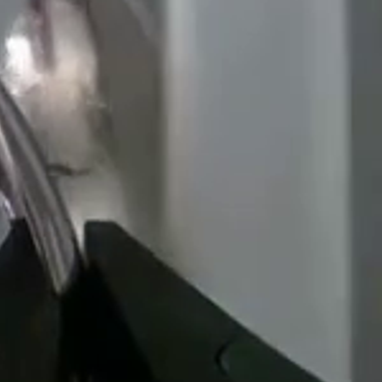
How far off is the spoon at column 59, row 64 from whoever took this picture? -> 0.124 meters
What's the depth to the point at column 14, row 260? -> 0.089 meters
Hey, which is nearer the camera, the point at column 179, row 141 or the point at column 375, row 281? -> the point at column 179, row 141
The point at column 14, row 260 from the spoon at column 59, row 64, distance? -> 0.045 meters
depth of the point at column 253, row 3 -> 0.126 meters
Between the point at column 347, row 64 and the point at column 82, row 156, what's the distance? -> 0.046 meters
